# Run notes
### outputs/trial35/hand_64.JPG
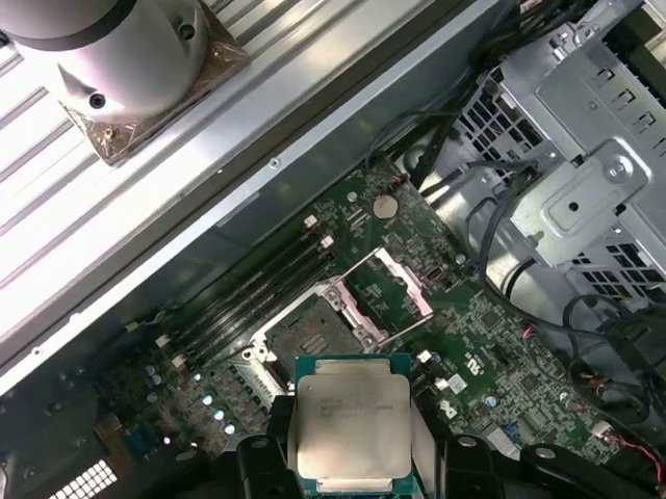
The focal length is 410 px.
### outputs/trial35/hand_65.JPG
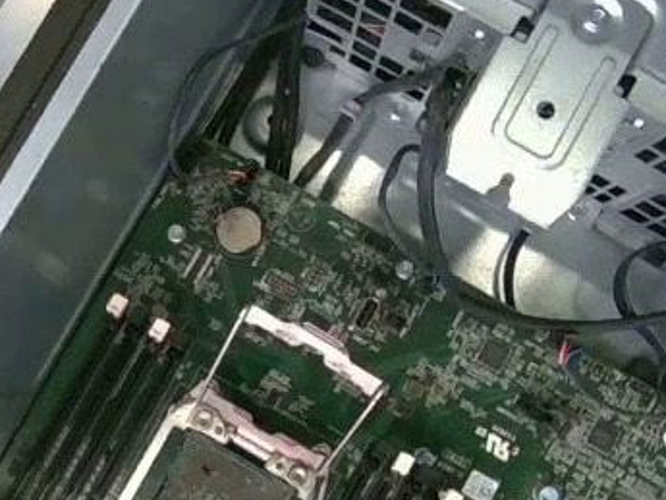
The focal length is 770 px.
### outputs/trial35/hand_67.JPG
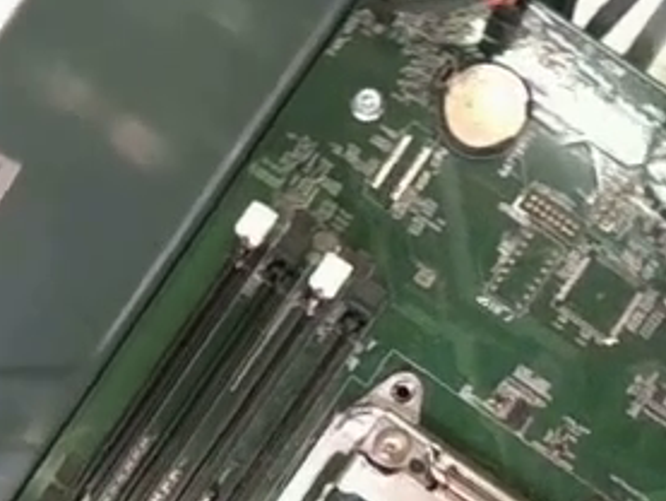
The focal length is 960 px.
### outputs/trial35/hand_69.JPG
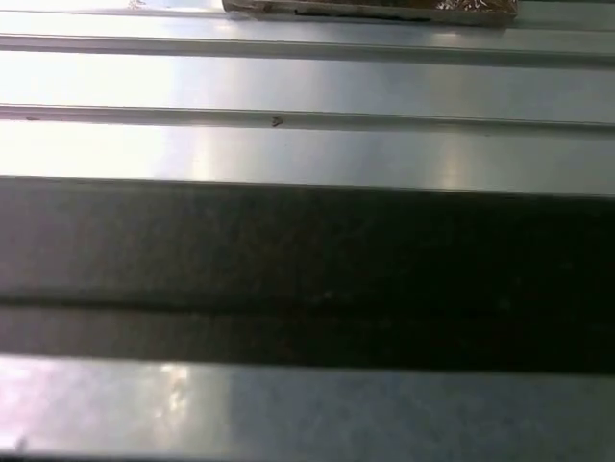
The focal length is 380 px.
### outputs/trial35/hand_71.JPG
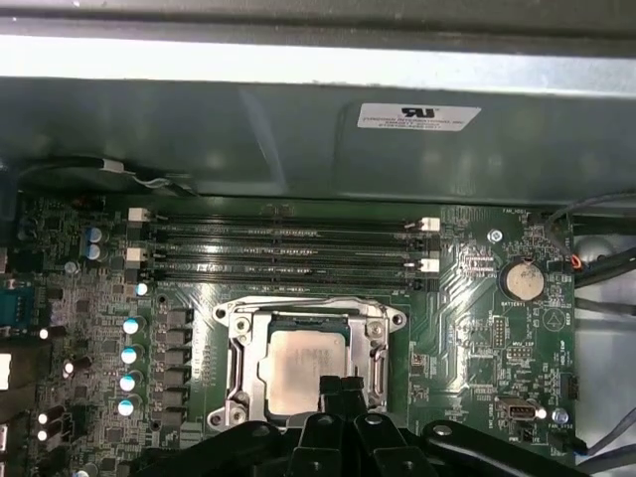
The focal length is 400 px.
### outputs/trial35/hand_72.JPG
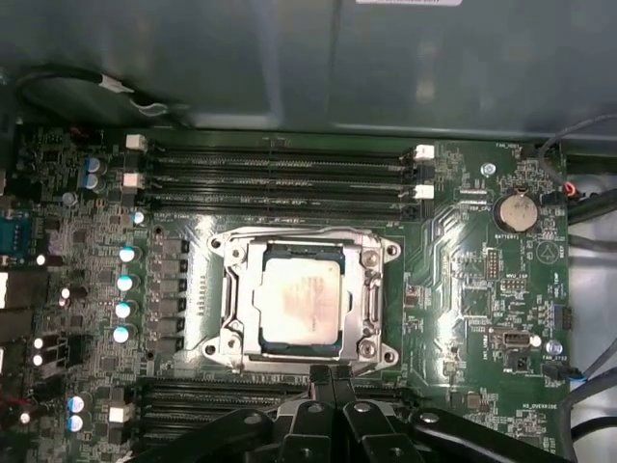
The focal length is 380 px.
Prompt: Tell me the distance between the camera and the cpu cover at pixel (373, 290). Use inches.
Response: 7.8

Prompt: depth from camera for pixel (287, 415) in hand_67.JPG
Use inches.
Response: 8.9

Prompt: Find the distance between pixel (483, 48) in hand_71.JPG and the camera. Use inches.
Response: 2.6

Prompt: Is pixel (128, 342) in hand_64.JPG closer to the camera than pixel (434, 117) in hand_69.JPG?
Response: no

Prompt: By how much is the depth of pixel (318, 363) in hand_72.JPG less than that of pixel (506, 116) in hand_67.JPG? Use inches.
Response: 1.3

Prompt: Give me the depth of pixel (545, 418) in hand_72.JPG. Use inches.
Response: 7.8

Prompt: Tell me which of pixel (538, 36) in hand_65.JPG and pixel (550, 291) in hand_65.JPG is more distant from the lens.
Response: pixel (550, 291) in hand_65.JPG

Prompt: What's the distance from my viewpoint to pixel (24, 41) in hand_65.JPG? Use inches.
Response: 14.5

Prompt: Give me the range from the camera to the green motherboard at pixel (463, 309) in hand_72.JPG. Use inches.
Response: 8.0

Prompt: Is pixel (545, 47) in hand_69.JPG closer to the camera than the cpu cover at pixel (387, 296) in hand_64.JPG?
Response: yes

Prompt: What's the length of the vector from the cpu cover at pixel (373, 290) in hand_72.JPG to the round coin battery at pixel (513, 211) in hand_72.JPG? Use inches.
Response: 3.4

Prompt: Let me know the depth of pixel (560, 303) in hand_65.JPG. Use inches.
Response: 14.1

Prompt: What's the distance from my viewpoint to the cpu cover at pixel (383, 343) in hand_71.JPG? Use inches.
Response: 8.0

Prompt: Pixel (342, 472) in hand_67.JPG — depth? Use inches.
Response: 8.7

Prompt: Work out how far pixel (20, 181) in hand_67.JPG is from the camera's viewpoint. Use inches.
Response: 5.3

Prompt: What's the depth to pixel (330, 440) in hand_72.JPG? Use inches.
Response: 3.6

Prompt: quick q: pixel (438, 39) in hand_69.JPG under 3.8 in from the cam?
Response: no

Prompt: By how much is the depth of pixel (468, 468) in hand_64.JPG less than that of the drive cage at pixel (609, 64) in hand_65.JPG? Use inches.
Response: 6.9

